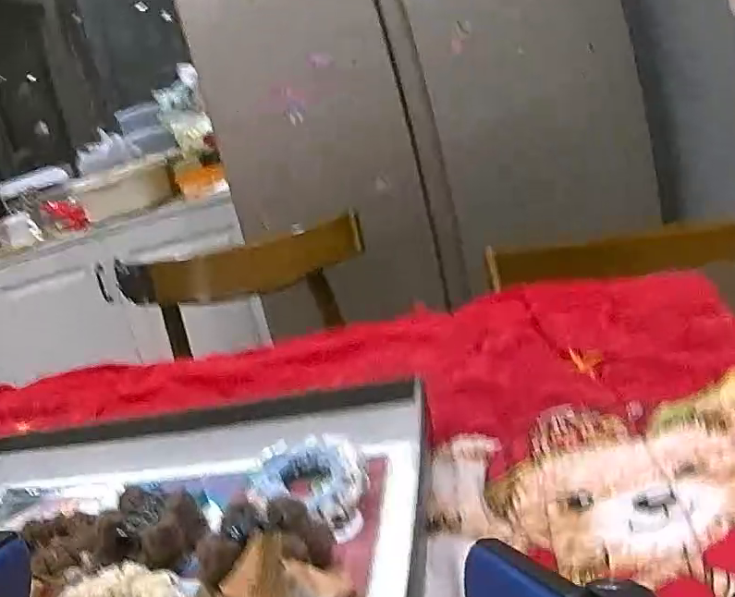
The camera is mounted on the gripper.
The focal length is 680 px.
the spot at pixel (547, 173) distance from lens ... 141.9 cm
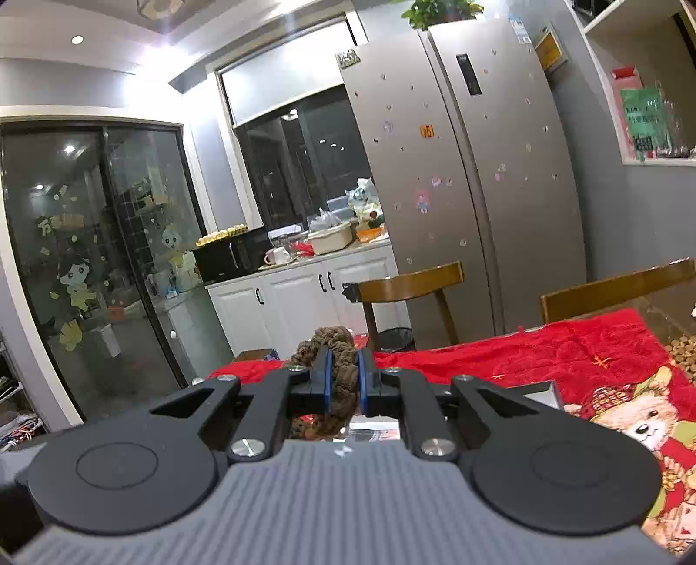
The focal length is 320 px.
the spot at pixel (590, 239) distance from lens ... 123.1 cm
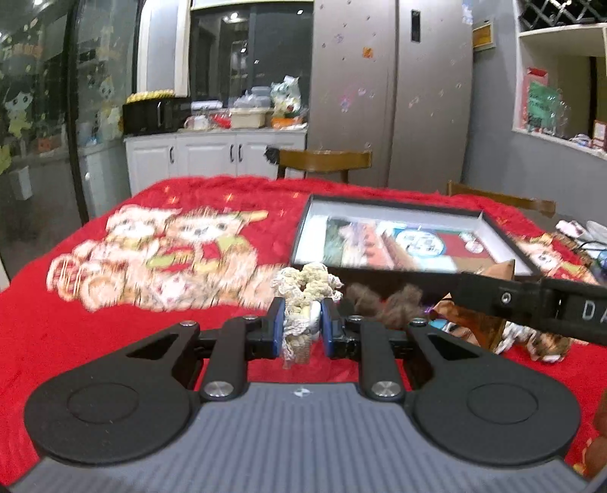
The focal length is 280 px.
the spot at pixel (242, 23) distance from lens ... 179.8 cm
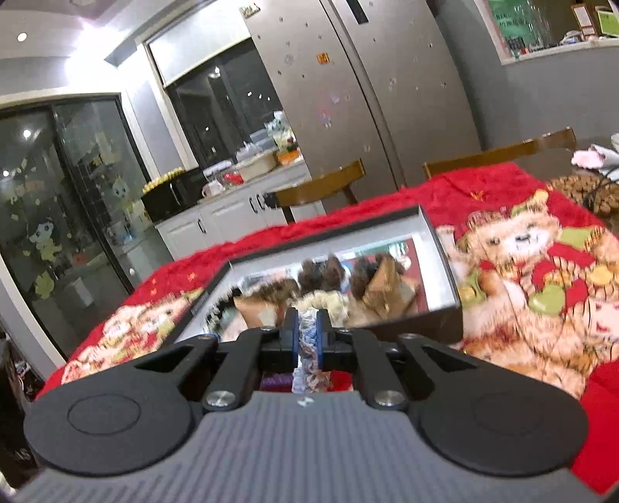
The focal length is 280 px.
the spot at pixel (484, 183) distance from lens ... 42.1 cm
